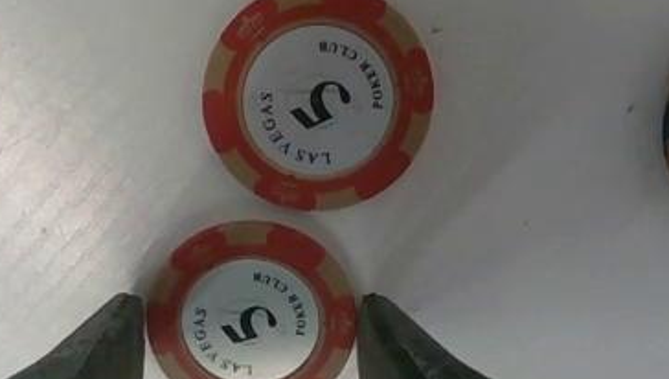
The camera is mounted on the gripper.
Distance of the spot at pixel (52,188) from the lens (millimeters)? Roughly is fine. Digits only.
141

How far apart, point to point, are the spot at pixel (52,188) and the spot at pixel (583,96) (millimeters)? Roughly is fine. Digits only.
96

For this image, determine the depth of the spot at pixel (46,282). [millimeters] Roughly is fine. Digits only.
146

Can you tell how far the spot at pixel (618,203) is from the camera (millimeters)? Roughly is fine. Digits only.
149

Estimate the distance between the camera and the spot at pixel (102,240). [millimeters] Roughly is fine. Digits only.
144

